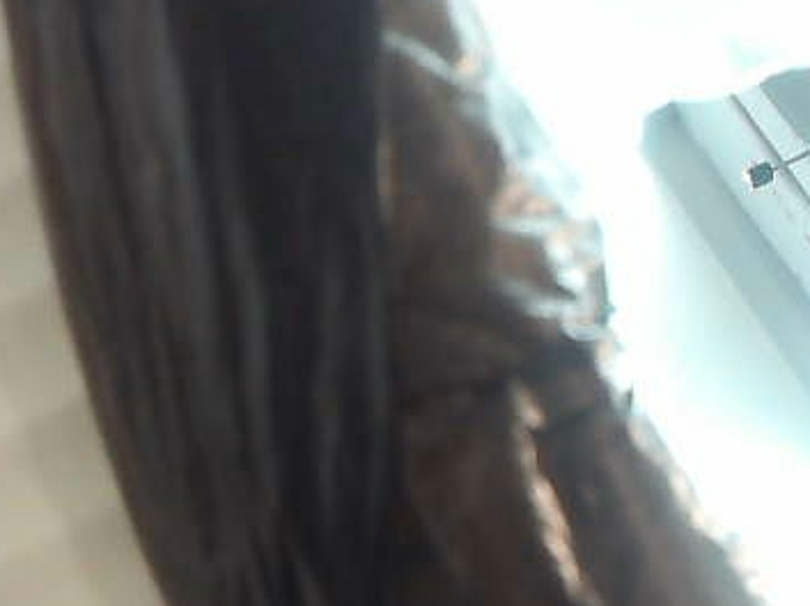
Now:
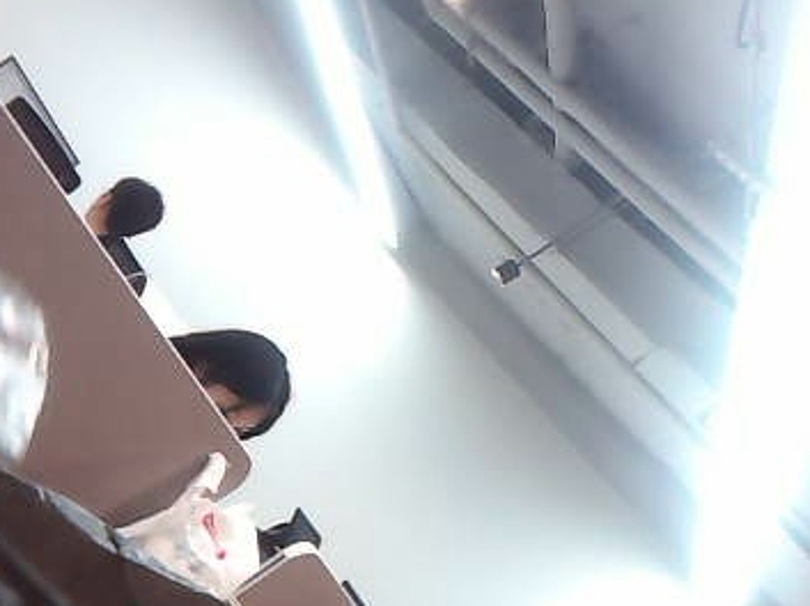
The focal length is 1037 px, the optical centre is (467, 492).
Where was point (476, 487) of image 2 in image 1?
[683, 398]
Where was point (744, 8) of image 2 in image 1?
out of view
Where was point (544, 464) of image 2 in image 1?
[759, 386]
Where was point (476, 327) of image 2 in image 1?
[711, 232]
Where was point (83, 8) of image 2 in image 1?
out of view
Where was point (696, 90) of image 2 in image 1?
out of view
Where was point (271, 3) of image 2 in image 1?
out of view
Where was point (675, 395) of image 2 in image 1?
out of view
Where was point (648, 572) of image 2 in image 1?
out of view
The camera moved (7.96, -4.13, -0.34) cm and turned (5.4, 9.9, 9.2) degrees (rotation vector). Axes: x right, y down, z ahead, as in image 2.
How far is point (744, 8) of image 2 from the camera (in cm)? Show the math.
In image 1: out of view, so can't triangulate
Depth ~ 378.1 cm
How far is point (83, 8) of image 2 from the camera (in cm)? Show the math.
In image 1: out of view, so can't triangulate
Depth ~ 508.4 cm
